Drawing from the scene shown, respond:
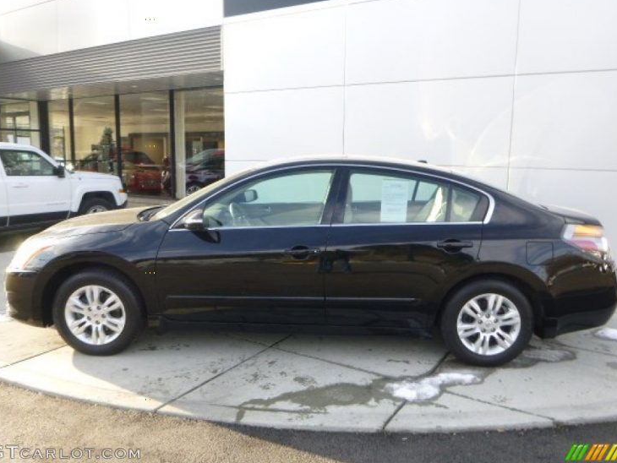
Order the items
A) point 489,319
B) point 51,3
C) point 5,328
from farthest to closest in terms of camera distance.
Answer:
point 51,3
point 5,328
point 489,319

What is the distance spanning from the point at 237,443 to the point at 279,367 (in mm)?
1034

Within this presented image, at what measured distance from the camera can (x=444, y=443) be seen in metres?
3.17

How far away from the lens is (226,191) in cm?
421

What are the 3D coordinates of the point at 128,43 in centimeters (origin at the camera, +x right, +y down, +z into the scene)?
(-405, -423, 1194)

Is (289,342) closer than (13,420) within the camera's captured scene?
No

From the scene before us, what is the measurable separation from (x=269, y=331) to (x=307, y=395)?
0.68 m

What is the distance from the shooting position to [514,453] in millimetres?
3063

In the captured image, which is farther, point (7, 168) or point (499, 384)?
point (7, 168)

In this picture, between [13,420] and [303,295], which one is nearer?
[13,420]

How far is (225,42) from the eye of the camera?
980 centimetres

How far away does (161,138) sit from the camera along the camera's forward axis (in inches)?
579

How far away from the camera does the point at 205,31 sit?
10504 mm

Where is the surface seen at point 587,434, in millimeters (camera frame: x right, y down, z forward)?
(1733, 1261, 3270)

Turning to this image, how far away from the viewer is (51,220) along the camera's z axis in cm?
925

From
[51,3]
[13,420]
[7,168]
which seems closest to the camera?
[13,420]

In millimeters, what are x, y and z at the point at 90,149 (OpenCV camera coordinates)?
(-6936, -2599, 16963)

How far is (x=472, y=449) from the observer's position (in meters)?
3.11

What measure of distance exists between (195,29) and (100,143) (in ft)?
24.2

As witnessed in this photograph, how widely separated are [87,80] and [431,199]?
1139cm

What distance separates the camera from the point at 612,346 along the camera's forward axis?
15.2 feet

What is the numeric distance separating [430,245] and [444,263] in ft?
0.55

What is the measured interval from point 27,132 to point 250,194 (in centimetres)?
1661
